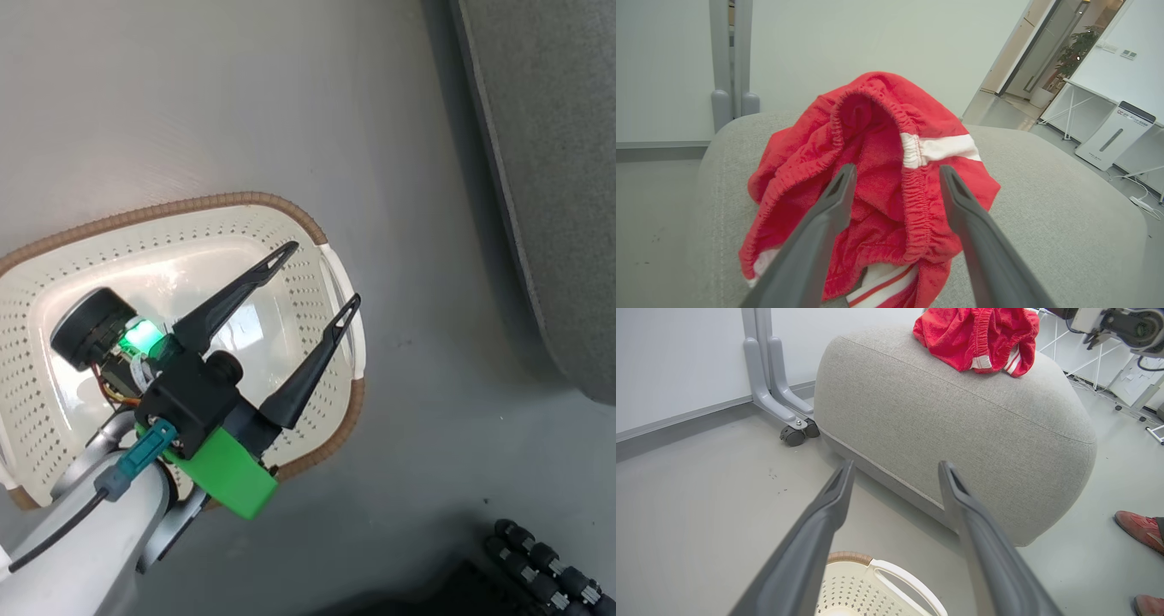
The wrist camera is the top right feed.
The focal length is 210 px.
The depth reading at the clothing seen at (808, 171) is 0.133 m.
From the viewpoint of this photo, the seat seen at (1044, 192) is 0.398 m away.
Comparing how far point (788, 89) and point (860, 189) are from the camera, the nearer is point (860, 189).
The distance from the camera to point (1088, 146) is 2.435 m.
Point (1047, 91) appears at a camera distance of 4.021 m.
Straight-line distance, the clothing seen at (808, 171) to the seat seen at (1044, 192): 0.444 m.
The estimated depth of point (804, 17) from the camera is 0.507 m.
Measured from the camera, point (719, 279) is 0.158 m away.
